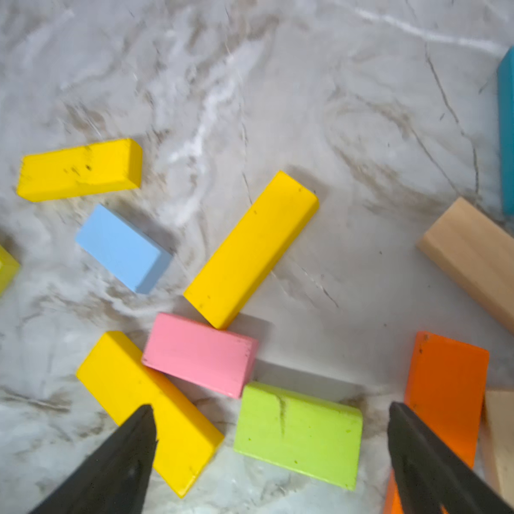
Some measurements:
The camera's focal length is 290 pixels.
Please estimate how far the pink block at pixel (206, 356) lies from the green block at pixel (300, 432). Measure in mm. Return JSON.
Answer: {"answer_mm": 60}
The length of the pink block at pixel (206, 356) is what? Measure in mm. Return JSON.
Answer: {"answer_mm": 62}
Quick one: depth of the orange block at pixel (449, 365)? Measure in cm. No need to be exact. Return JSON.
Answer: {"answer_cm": 13}
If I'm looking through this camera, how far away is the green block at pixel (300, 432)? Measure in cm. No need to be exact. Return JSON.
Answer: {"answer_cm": 14}
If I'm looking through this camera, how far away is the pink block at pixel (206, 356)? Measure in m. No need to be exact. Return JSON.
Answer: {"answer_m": 0.16}
